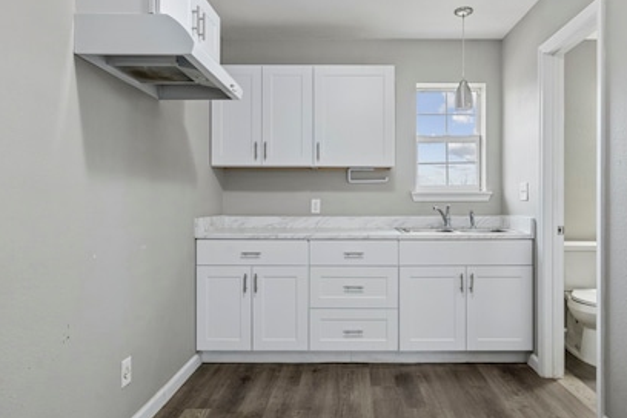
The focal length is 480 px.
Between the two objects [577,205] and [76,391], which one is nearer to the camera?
[76,391]

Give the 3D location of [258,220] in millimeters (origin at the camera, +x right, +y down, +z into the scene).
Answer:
(-426, 91, 3850)

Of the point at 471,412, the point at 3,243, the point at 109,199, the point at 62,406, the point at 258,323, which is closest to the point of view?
the point at 3,243

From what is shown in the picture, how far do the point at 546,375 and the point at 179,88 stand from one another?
2.77m

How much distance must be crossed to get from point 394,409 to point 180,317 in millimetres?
1381

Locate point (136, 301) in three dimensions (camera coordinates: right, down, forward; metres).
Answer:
(-0.85, 0.45, 2.37)

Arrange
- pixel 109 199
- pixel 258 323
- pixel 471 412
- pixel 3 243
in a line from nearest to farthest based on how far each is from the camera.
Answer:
1. pixel 3 243
2. pixel 109 199
3. pixel 471 412
4. pixel 258 323

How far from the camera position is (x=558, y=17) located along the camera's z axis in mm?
2758

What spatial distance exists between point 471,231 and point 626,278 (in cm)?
161

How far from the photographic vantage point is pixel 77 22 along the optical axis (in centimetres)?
184

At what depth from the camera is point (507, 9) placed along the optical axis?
10.5 feet

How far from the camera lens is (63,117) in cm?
177

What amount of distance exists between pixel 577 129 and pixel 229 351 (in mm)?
3089

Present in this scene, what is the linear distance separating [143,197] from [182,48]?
37.1 inches

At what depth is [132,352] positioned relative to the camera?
2.32 metres

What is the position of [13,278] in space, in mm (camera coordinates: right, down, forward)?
(-912, 213, 1508)

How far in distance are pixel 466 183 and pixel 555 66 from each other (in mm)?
1177

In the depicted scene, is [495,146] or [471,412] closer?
[471,412]

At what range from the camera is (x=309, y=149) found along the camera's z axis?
3.61 m

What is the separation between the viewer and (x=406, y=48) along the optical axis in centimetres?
383

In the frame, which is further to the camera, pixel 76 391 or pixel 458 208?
pixel 458 208

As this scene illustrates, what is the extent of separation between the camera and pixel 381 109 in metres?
3.59

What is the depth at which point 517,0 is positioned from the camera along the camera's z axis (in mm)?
3060
